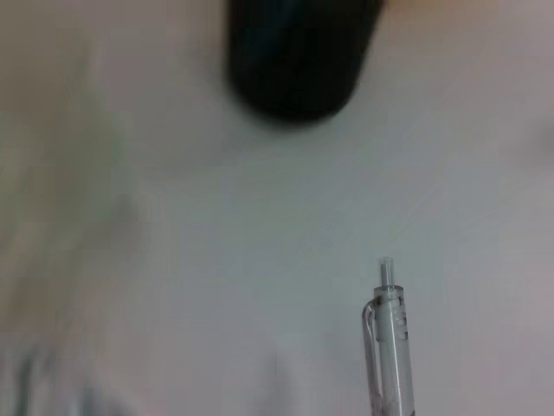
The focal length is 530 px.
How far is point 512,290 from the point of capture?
0.851 ft

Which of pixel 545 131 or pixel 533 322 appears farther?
pixel 545 131

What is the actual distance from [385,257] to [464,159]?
7.5 centimetres

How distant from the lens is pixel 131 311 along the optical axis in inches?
9.69

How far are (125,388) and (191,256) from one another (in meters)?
0.067

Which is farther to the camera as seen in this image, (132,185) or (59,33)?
(59,33)

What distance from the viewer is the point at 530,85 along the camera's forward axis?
311 mm

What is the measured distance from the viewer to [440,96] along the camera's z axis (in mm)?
306

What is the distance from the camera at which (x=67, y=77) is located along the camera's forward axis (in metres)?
0.300

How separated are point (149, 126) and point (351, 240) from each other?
0.125 meters

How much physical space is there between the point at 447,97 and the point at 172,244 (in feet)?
0.581

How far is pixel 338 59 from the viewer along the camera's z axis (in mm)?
266

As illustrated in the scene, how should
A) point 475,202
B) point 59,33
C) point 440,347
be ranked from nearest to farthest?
point 440,347, point 475,202, point 59,33

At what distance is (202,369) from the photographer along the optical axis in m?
0.239

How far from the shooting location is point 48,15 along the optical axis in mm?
318

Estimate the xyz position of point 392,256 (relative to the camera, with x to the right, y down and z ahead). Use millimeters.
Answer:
(61, 23, 265)

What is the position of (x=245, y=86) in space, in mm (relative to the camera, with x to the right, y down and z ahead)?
(-14, -69, 294)

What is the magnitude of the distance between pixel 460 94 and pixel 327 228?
11.7 cm

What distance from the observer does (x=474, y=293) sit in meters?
0.258

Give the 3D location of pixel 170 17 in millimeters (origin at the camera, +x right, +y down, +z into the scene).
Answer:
(-61, -117, 323)

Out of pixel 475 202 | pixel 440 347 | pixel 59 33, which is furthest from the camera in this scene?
pixel 59 33

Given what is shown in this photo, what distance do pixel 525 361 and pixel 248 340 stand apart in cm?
12.8
